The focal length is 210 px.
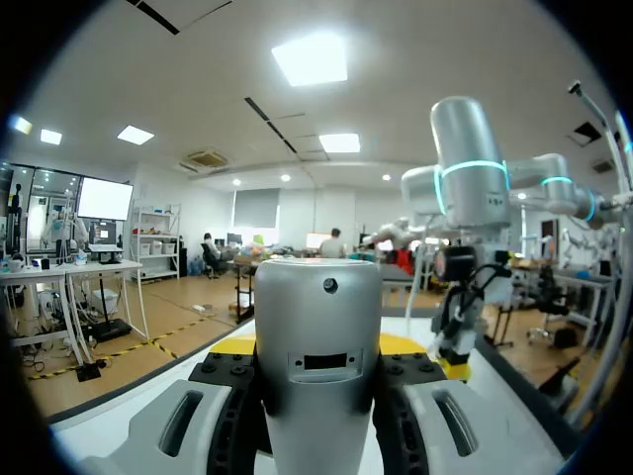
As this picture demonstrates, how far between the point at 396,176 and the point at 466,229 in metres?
4.581

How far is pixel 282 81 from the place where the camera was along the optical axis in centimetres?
166.9

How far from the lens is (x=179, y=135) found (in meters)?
2.452

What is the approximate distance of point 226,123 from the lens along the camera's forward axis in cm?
239.5

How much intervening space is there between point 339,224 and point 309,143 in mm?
2282

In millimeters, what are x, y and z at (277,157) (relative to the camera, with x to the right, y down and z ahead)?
(-864, -1709, 3816)

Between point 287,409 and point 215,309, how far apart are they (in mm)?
3010

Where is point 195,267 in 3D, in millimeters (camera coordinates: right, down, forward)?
(-3236, 590, 4674)

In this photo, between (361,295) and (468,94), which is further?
(468,94)

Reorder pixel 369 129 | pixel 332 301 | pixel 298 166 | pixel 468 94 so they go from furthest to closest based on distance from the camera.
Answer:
pixel 298 166 → pixel 369 129 → pixel 468 94 → pixel 332 301

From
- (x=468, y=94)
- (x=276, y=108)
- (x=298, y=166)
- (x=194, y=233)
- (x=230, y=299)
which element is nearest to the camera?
(x=468, y=94)

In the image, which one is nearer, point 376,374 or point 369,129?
point 376,374

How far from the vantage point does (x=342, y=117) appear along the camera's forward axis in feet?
7.817

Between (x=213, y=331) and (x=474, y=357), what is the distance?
2284 millimetres

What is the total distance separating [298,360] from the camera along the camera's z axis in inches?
2.63

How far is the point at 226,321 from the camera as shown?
2226 millimetres

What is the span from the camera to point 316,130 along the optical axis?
276.5 centimetres

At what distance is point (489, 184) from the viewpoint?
182 millimetres

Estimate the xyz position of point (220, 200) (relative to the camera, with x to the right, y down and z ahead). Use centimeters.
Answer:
(-290.9, -127.4, 543.7)

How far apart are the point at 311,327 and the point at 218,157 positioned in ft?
14.544

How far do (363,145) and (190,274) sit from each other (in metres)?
4.856

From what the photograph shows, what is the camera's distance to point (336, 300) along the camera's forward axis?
0.223 feet

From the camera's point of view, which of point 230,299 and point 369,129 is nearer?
point 369,129
